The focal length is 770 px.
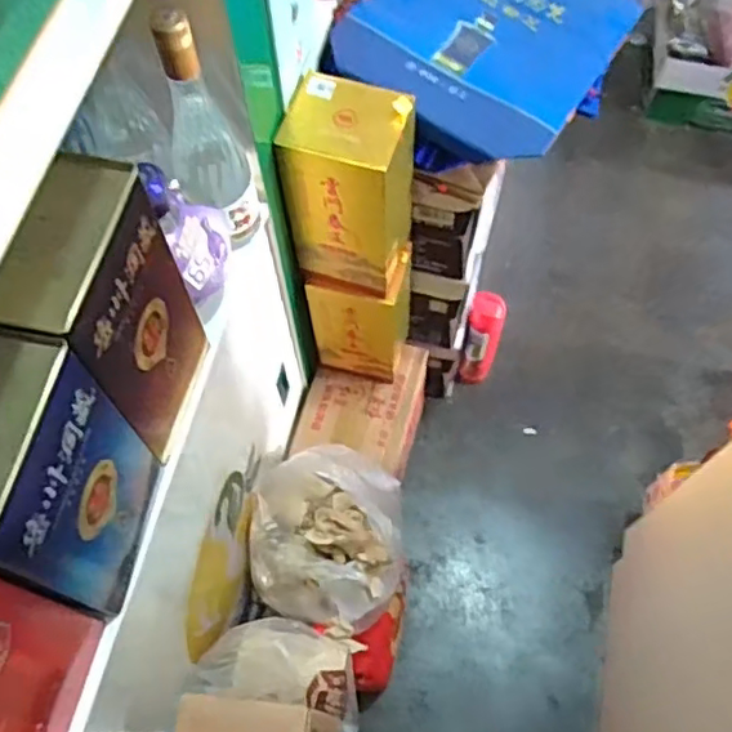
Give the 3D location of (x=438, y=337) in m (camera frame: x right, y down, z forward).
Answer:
(0.132, -0.052, 1.392)

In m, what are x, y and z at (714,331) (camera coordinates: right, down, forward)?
(0.748, -0.073, 1.651)

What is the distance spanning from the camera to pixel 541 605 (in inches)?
56.95

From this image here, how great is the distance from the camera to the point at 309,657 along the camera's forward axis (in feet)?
3.06

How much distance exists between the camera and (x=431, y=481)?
154.7 cm

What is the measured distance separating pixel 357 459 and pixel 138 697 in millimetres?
528

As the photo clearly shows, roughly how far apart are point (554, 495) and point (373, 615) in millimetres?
567

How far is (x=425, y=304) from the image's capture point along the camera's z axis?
1289 mm

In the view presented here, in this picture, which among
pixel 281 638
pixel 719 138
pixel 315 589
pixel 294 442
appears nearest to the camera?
pixel 281 638

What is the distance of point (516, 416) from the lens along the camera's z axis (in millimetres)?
1594

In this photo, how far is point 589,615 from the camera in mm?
1437

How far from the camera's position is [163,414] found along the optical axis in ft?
2.37

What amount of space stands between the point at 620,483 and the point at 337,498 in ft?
2.21

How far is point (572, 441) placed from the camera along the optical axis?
5.156 ft

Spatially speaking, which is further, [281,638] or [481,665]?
[481,665]

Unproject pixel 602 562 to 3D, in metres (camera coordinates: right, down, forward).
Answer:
(0.455, 0.378, 1.480)

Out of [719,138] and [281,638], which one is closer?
[281,638]

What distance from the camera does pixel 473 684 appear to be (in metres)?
1.36

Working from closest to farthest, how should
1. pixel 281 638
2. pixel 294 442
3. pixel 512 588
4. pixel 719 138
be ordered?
pixel 281 638 → pixel 294 442 → pixel 512 588 → pixel 719 138

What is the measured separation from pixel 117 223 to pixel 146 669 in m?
0.49

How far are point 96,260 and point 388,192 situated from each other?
45.5 centimetres

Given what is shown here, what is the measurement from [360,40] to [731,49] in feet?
4.04

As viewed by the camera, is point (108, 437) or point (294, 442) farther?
point (294, 442)
